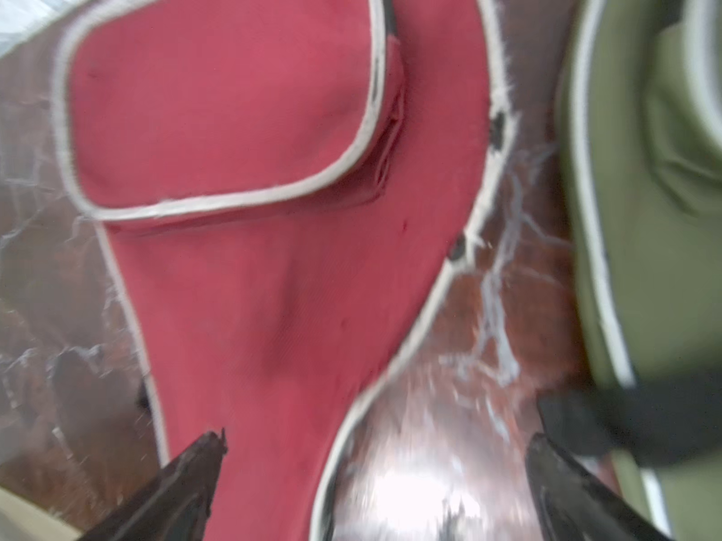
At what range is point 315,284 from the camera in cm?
14.4

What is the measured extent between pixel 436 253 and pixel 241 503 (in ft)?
0.549

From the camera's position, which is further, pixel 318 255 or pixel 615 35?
pixel 318 255

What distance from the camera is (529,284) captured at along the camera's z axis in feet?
0.371

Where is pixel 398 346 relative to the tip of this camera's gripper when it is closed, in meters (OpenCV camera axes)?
(0.013, -0.021, 0.037)

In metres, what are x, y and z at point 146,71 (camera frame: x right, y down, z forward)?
(-0.085, -0.075, 0.124)

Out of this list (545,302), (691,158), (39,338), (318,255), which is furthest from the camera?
(39,338)

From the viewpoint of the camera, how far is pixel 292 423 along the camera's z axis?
0.512ft

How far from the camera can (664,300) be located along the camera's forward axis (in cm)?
8.6

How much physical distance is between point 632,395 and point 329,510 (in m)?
0.140

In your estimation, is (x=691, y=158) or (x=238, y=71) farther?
(x=238, y=71)

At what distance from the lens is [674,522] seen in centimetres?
8.9

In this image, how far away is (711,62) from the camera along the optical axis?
0.072 metres

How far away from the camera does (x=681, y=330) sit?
85 mm

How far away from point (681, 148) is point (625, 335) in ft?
0.167

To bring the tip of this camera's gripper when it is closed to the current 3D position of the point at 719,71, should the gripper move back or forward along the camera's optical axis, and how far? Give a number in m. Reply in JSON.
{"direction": "back", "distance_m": 0.023}

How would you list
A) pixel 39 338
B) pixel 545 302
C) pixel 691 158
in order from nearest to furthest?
1. pixel 691 158
2. pixel 545 302
3. pixel 39 338

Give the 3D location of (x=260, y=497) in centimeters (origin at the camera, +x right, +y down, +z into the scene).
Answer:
(-5.4, 11.5, 16.6)

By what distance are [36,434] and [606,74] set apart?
42.2 centimetres

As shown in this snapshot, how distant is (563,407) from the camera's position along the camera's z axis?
0.348 feet

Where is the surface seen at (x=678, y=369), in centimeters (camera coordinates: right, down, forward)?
(9.2, 2.7, 8.5)

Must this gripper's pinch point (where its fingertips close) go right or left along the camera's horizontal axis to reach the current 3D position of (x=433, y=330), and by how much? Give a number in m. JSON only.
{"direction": "right", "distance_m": 0.027}

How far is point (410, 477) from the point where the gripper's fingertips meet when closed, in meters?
0.058

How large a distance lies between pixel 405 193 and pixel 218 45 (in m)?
0.087

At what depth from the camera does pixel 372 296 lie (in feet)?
0.440

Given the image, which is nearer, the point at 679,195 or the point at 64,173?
the point at 679,195

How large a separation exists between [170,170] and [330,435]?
0.428ft
